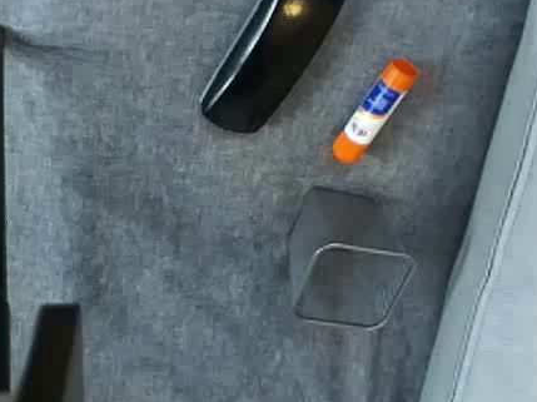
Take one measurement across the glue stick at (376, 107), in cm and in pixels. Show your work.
Physical size: about 10.7 cm
Edges: (339, 161), (409, 61)
Size in the image = sqrt((409 - 339)^2 + (161 - 61)^2) = 122 px
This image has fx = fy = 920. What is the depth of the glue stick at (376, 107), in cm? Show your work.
Depth = focal length * physical size / size in the image = 920 * 10.7 / 122 = 80.7 cm
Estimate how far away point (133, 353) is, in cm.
95.0
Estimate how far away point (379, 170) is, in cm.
86.2
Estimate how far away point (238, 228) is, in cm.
89.9
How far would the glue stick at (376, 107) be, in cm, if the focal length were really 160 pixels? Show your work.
Depth = focal length * physical size / size in the image = 160 * 10.7 / 122 = 14.0 cm
